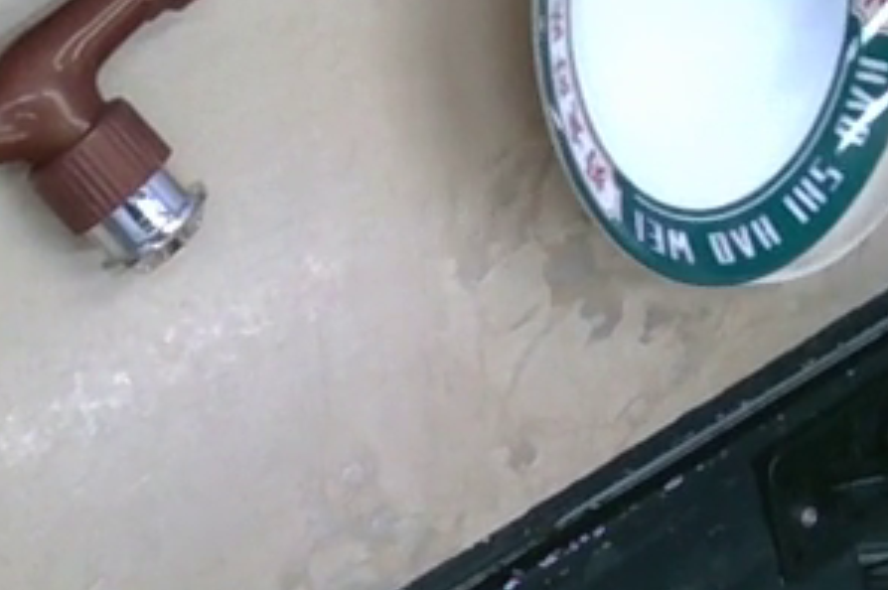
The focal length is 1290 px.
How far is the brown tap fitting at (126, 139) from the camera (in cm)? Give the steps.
Real size ≈ 7.1 cm
Endpoints: (42, 19), (191, 232)
Size in pixels = √((191 − 42)² + (232 − 19)²) = 260 px
Depth = focal length × real size ÷ size in pixels = 1290 × 7.1 ÷ 260 = 35.2 cm
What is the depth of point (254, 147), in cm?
41.6
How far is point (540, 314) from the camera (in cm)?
49.4
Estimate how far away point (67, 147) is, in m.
0.36
